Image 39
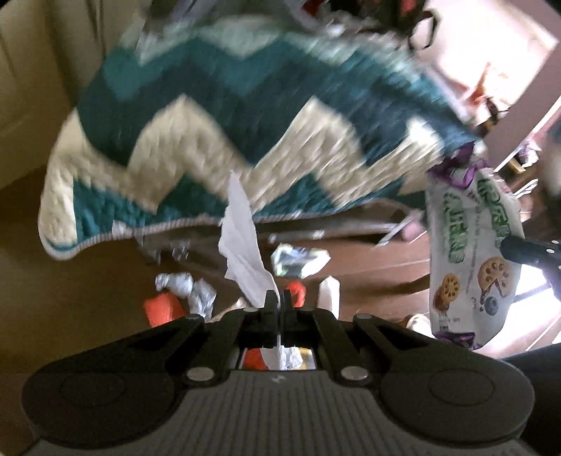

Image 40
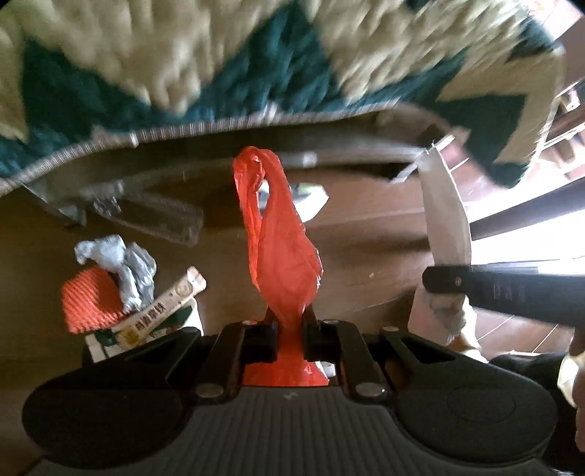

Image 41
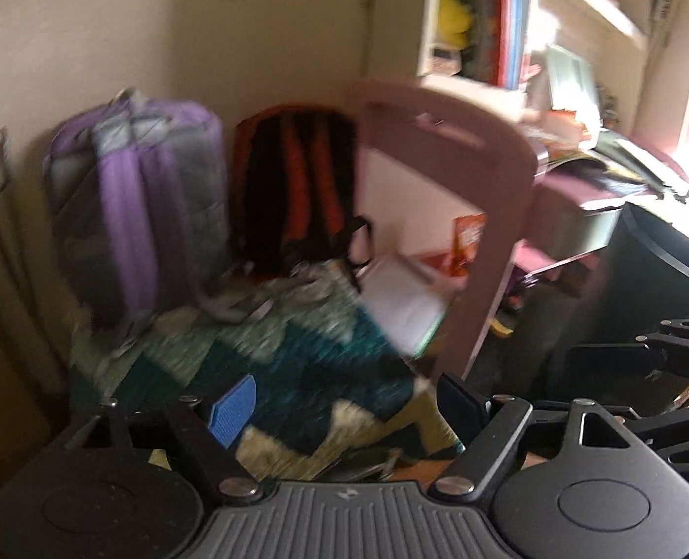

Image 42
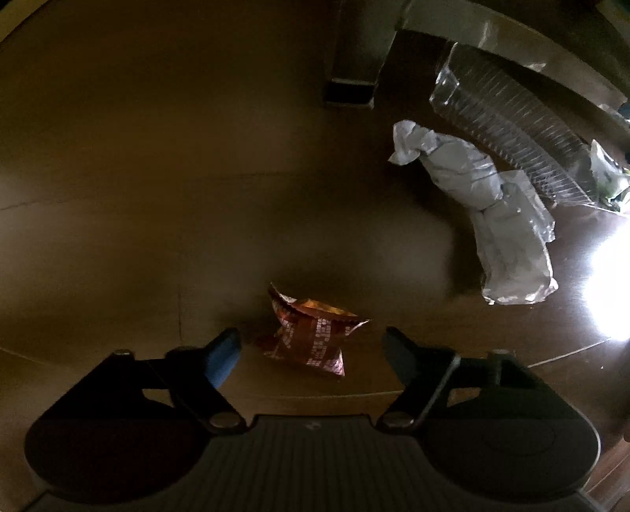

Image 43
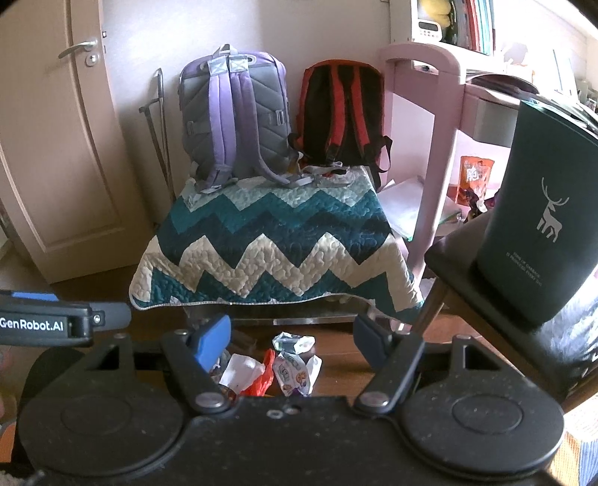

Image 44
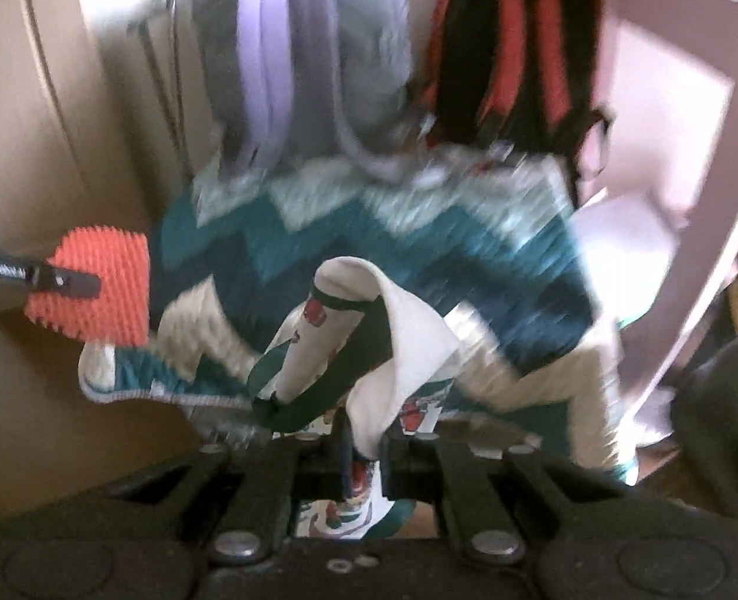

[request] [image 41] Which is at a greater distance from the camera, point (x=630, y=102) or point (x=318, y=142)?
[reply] Point (x=630, y=102).
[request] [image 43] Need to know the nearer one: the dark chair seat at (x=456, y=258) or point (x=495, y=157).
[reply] The dark chair seat at (x=456, y=258).
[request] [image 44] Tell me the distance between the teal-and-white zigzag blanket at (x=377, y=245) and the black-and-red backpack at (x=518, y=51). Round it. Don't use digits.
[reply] Thirty-eight centimetres.
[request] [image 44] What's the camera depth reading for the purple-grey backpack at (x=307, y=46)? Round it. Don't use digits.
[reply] Fifty centimetres.
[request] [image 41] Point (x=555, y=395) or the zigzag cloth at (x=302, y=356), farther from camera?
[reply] The zigzag cloth at (x=302, y=356).
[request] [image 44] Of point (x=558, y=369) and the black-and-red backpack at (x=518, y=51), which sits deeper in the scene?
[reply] The black-and-red backpack at (x=518, y=51).
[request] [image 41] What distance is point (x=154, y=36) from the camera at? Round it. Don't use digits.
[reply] Fifty-two centimetres.
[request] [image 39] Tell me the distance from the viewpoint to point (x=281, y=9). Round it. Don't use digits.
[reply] Thirty-two centimetres.
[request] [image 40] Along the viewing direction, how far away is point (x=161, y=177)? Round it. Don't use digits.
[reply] Thirty centimetres.
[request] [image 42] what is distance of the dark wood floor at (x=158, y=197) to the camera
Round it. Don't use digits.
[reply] Seventeen centimetres.
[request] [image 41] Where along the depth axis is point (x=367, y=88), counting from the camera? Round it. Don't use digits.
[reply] Sixty-nine centimetres.
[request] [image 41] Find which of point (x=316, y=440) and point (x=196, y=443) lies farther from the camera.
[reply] Point (x=316, y=440).
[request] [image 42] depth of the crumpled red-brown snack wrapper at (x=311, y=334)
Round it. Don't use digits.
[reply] Seventeen centimetres.
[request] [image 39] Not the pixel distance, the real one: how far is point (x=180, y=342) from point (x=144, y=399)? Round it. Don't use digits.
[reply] Three centimetres.
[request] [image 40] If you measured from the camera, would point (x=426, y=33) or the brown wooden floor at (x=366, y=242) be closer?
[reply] Point (x=426, y=33).
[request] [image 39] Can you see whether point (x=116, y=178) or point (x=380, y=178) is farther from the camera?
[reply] Point (x=380, y=178).
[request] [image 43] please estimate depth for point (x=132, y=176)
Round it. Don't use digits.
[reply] Ninety-five centimetres.
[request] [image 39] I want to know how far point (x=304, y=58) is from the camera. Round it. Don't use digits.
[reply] Thirty-three centimetres.
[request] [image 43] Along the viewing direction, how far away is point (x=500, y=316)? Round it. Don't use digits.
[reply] Thirty-six centimetres.
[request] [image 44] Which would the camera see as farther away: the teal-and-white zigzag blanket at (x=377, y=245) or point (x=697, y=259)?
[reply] The teal-and-white zigzag blanket at (x=377, y=245).
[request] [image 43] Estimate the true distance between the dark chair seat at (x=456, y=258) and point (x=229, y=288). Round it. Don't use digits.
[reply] Fifty-three centimetres.
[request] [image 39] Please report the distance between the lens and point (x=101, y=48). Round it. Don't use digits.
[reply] Forty-two centimetres.
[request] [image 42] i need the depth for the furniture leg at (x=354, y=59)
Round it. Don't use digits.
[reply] Fourteen centimetres.
